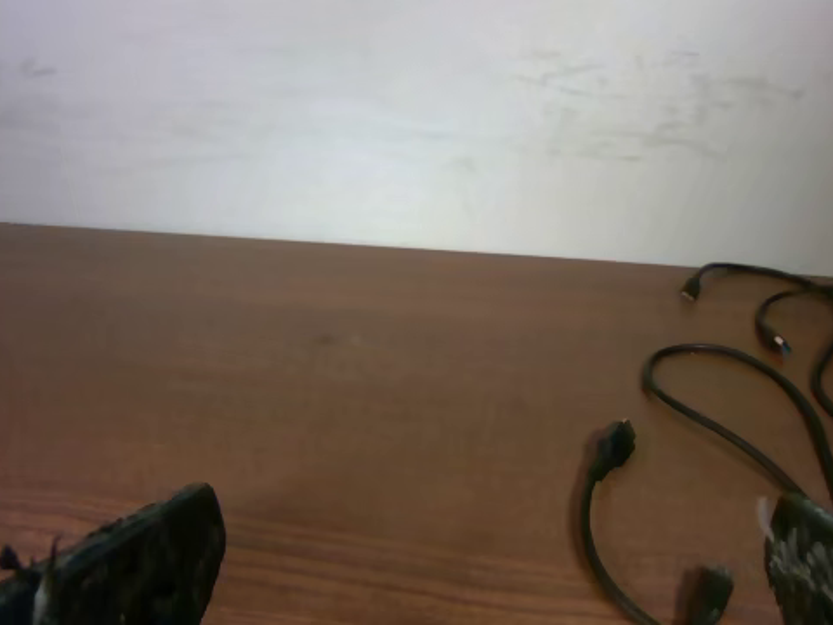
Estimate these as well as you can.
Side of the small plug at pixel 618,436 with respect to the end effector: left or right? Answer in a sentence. In the photo, the small plug at pixel 618,436 is found to the right of the gripper.
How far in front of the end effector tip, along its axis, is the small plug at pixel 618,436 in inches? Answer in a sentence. The remaining forward travel before the fingers are even with the small plug at pixel 618,436 is 8.9 inches.
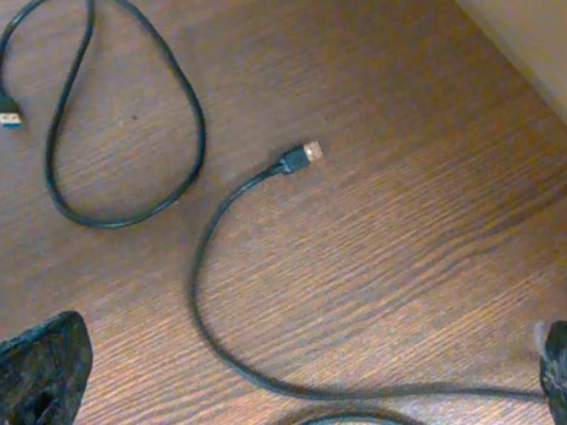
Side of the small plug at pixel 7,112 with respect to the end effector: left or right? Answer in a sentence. In the photo, the small plug at pixel 7,112 is found to the left of the gripper.
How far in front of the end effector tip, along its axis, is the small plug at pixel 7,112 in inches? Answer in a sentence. The remaining forward travel before the fingers are even with the small plug at pixel 7,112 is 10.4 inches.
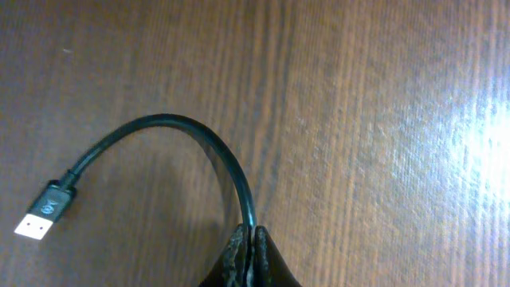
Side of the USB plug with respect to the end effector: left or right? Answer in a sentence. In the photo, the USB plug is found to the left of the gripper.
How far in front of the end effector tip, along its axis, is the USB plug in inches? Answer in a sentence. The remaining forward travel before the fingers are even with the USB plug is 1.7 inches.
